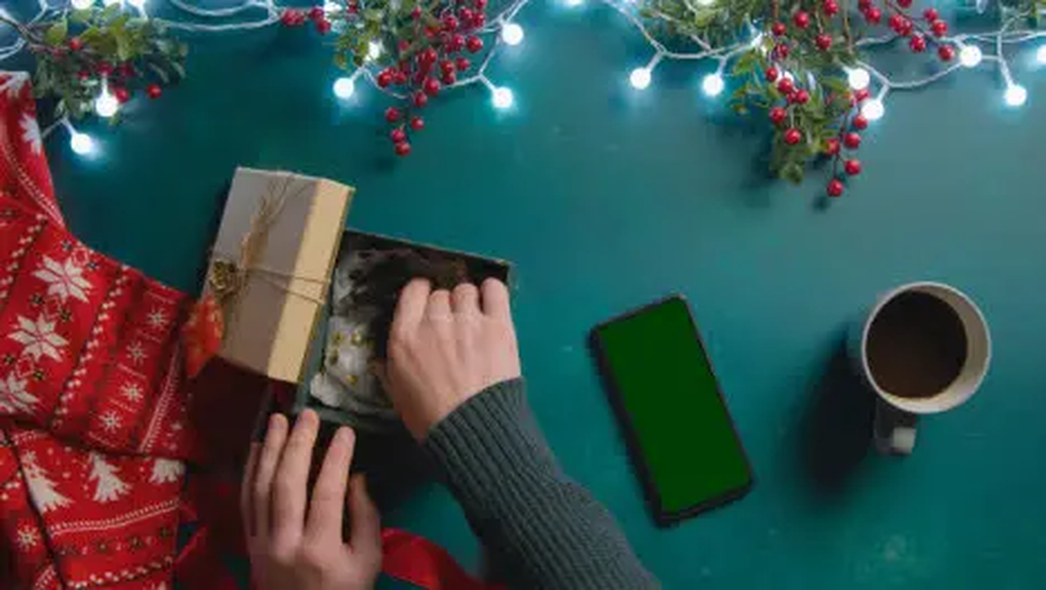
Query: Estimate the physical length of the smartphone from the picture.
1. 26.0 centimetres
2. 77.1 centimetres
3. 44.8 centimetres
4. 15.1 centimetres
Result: 4. 15.1 centimetres
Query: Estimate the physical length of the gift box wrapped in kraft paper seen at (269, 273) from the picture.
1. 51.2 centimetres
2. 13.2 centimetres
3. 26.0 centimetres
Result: 2. 13.2 centimetres
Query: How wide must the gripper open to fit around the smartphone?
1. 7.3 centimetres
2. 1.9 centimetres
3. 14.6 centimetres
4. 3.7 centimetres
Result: 1. 7.3 centimetres
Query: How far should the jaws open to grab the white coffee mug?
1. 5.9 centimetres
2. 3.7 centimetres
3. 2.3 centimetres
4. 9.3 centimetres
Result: 4. 9.3 centimetres
